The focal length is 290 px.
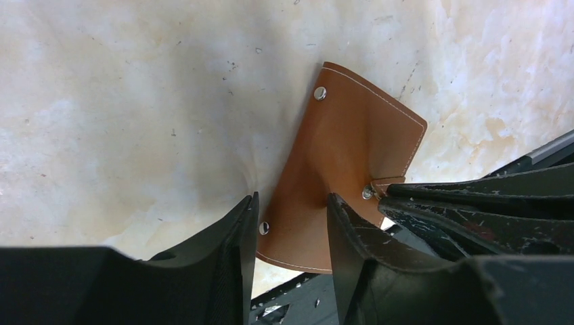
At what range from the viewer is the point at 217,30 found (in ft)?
0.401

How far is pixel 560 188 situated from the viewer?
0.096 metres

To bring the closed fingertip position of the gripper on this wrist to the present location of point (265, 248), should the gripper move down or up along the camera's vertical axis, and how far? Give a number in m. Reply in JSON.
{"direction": "down", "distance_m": 0.027}

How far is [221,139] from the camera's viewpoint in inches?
5.38

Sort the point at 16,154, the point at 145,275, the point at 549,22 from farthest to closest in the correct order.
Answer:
the point at 549,22, the point at 16,154, the point at 145,275

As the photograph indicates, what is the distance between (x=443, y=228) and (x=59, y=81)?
0.160 meters

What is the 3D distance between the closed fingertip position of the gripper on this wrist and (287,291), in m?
0.070

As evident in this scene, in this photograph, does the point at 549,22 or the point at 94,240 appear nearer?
the point at 94,240

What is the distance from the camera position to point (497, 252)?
3.84 inches

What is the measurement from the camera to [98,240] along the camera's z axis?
0.125 meters

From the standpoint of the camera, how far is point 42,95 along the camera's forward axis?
102mm

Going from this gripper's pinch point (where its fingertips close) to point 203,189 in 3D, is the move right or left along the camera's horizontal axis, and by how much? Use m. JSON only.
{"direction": "left", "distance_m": 0.042}

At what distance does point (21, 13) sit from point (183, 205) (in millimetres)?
89

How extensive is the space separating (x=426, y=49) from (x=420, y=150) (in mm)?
66

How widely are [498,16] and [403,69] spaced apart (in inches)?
3.54

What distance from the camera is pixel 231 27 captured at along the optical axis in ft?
0.407

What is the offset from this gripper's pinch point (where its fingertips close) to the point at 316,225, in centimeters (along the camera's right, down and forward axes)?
(1.4, 1.6, 1.5)

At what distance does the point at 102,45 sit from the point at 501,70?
0.253 m

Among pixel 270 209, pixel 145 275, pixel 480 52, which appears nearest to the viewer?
pixel 145 275

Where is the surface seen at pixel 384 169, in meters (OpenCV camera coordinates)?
(0.054, 0.004, 0.171)

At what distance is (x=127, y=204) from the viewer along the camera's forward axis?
0.414ft

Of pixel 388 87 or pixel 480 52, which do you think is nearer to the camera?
pixel 388 87

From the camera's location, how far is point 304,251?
6.59 inches

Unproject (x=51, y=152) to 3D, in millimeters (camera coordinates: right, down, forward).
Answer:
(-90, -4, 108)

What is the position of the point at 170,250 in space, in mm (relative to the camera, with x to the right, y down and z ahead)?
(-33, 24, 78)

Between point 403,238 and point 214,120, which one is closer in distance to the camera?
point 214,120
